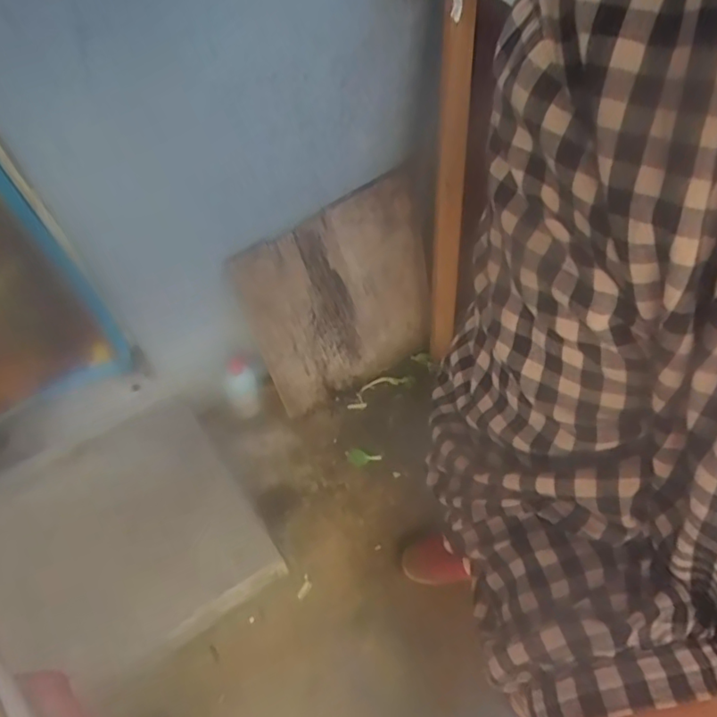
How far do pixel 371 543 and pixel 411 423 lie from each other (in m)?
0.277

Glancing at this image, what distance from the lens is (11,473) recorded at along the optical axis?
40.02 inches

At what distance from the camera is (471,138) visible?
986mm

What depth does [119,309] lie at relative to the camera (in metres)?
0.926

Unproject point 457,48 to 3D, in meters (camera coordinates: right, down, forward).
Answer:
(0.152, -0.473, 0.885)

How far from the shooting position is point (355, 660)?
1059 mm

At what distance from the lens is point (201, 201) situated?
0.839 metres

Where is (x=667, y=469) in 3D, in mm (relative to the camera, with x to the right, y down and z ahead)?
(113, 41, 212)

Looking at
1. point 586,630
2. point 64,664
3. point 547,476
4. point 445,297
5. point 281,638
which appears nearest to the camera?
point 586,630

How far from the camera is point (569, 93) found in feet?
0.567

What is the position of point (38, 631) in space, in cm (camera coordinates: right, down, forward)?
(-52.3, 44.7, 94.7)

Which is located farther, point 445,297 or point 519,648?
point 445,297

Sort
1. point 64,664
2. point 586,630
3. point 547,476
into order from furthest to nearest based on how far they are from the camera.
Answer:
1. point 64,664
2. point 547,476
3. point 586,630

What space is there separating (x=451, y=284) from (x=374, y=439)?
376 mm

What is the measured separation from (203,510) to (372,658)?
16.59 inches

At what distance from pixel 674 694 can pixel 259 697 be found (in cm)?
97.3

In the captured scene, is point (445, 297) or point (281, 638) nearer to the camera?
point (281, 638)

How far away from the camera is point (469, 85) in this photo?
0.930m

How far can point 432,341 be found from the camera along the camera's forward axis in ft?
4.608

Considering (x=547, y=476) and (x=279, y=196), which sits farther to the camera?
(x=279, y=196)

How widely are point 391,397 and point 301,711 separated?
660 mm

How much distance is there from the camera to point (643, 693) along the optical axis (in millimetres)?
202

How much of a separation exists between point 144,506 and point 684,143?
1.115 metres
